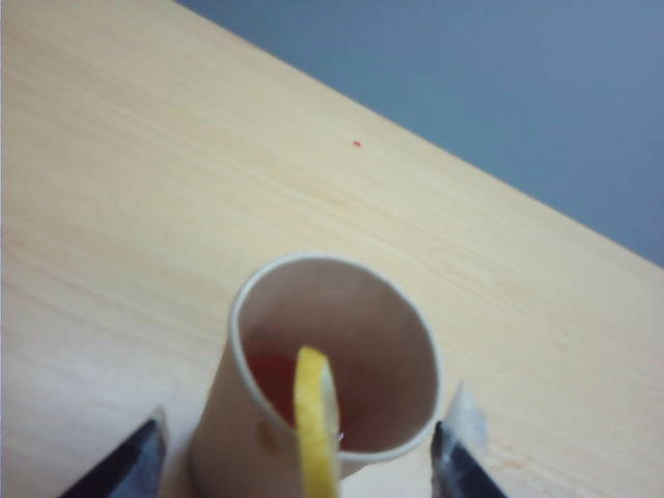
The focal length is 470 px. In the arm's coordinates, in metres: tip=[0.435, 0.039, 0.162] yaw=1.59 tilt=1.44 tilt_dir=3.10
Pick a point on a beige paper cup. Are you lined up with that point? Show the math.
Beige paper cup: at (324, 301)
Spot straight below the gripper: (286, 451)
Offset right in the image: about 0.019 m
Offset up in the image: about 0.081 m
Image right, in the arm's axes = (cos(yaw), sin(yaw)) = (cos(1.59), sin(1.59)) = (-0.019, 1.000)
Image up, in the arm's axes = (-sin(yaw), cos(yaw)) = (-1.000, -0.019)
Move = offset right * image right + offset up * image up = 0.019 * (-0.019, 1.000) + 0.081 * (-1.000, -0.019) = (-0.081, 0.017) m
Goal = tip + move = (0.435, 0.039) + (-0.081, 0.017) = (0.354, 0.056) m
Length of the move = sqrt((-0.081)^2 + 0.017^2) = 0.083 m
Lined up (within 0.02 m)? 0.083 >= 0.02, so no
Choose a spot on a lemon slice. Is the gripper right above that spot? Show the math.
Lemon slice: at (316, 409)
Spot straight below the gripper: (286, 451)
Offset right in the image: about 0.005 m
Offset up in the image: about 0.009 m
Image right, in the arm's axes = (cos(yaw), sin(yaw)) = (cos(1.59), sin(1.59)) = (-0.019, 1.000)
Image up, in the arm's axes = (-sin(yaw), cos(yaw)) = (-1.000, -0.019)
Move = offset right * image right + offset up * image up = 0.005 * (-0.019, 1.000) + 0.009 * (-1.000, -0.019) = (-0.009, 0.005) m
Goal = tip + move = (0.435, 0.039) + (-0.009, 0.005) = (0.426, 0.044) m
Length of the move = sqrt((-0.009)^2 + 0.005^2) = 0.010 m
Lined up (within 0.02 m)? 0.010 < 0.02, so yes
